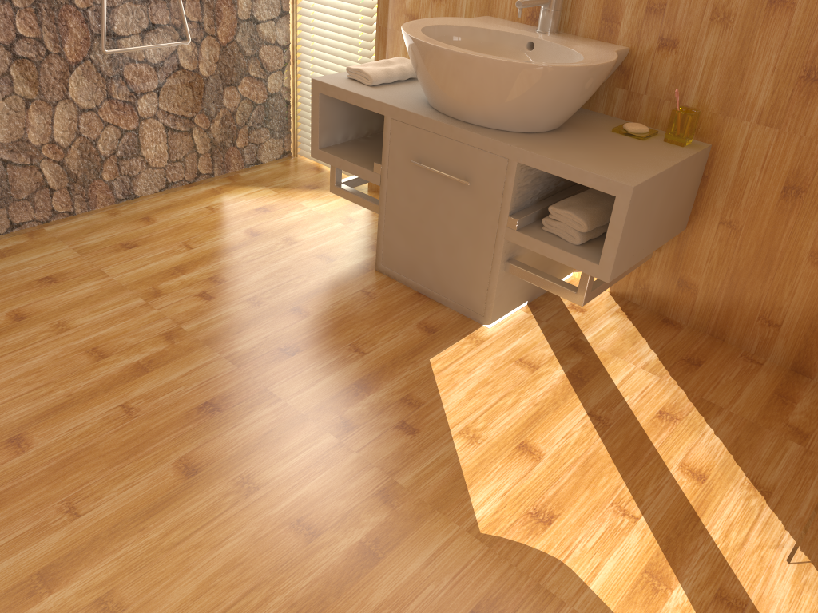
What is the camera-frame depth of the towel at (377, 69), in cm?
233.9
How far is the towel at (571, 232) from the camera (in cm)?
199.9
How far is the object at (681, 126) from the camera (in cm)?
198.2
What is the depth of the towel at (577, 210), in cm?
198.1
